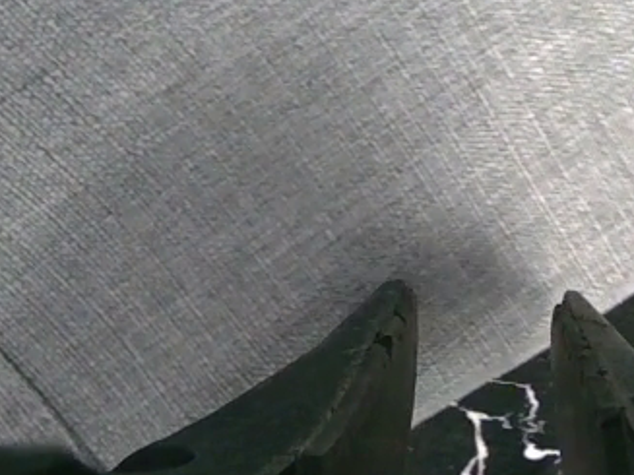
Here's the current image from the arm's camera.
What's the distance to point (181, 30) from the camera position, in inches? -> 5.1
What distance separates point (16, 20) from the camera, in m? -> 0.125
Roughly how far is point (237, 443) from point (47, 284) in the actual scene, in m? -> 0.086
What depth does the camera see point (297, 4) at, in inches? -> 5.2
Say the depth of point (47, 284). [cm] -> 15.7
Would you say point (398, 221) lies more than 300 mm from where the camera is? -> no
